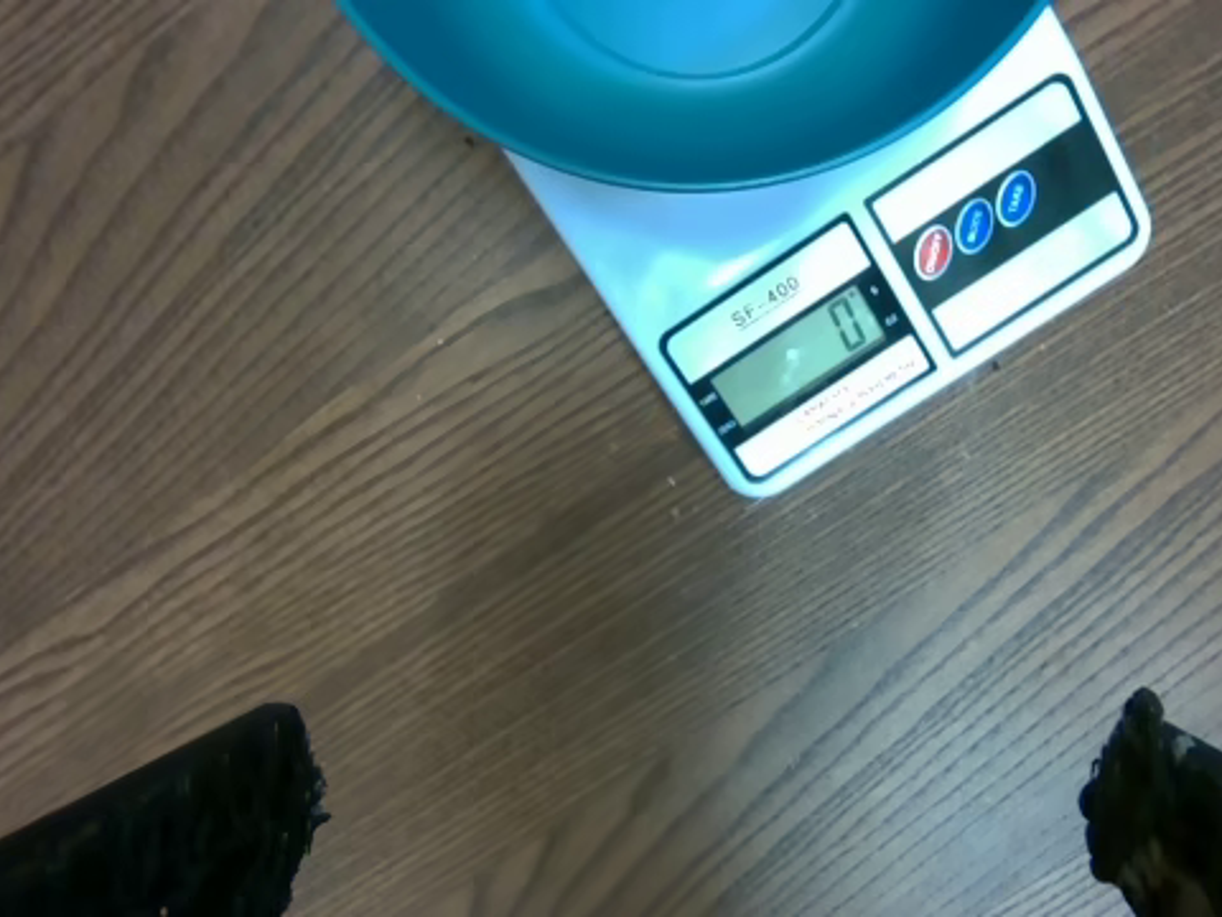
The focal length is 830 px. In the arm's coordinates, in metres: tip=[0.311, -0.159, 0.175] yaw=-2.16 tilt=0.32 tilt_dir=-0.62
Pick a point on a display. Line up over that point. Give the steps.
Display: pixel (823, 342)
Going straight down, the gripper lands at: (712, 483)
Offset right in the picture ≈ 0.034 m
Offset up in the picture ≈ 0.048 m
Picture right, in the arm's axes = (cos(yaw), sin(yaw)) = (cos(-2.16), sin(-2.16)) = (-0.556, -0.831)
Picture up, in the arm's axes = (-sin(yaw), cos(yaw)) = (0.831, -0.556)
Move = offset right * picture right + offset up * picture up = 0.034 * (-0.556, -0.831) + 0.048 * (0.831, -0.556) = (0.021, -0.055) m
Goal = tip + move = (0.311, -0.159) + (0.021, -0.055) = (0.332, -0.214) m
Length of the move = sqrt(0.021^2 + (-0.055)^2) = 0.059 m
Lined up already (within 0.02 m)? 0.059 >= 0.02, so no
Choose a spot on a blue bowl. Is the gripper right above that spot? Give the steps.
Blue bowl: pixel (653, 92)
Going straight down, the gripper lands at: (712, 483)
Offset right in the picture ≈ -0.017 m
Offset up in the picture ≈ 0.116 m
Picture right, in the arm's axes = (cos(yaw), sin(yaw)) = (cos(-2.16), sin(-2.16)) = (-0.556, -0.831)
Picture up, in the arm's axes = (-sin(yaw), cos(yaw)) = (0.831, -0.556)
Move = offset right * picture right + offset up * picture up = -0.017 * (-0.556, -0.831) + 0.116 * (0.831, -0.556) = (0.106, -0.050) m
Goal = tip + move = (0.311, -0.159) + (0.106, -0.050) = (0.417, -0.209) m
Length of the move = sqrt(0.106^2 + (-0.050)^2) = 0.117 m
Lined up (within 0.02 m)? 0.117 >= 0.02, so no
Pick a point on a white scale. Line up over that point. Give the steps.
White scale: pixel (815, 294)
Going straight down, the gripper lands at: (712, 483)
Offset right in the picture ≈ 0.031 m
Offset up in the picture ≈ 0.062 m
Picture right, in the arm's axes = (cos(yaw), sin(yaw)) = (cos(-2.16), sin(-2.16)) = (-0.556, -0.831)
Picture up, in the arm's axes = (-sin(yaw), cos(yaw)) = (0.831, -0.556)
Move = offset right * picture right + offset up * picture up = 0.031 * (-0.556, -0.831) + 0.062 * (0.831, -0.556) = (0.034, -0.060) m
Goal = tip + move = (0.311, -0.159) + (0.034, -0.060) = (0.345, -0.219) m
Length of the move = sqrt(0.034^2 + (-0.060)^2) = 0.069 m
Lined up already (within 0.02 m)? 0.069 >= 0.02, so no
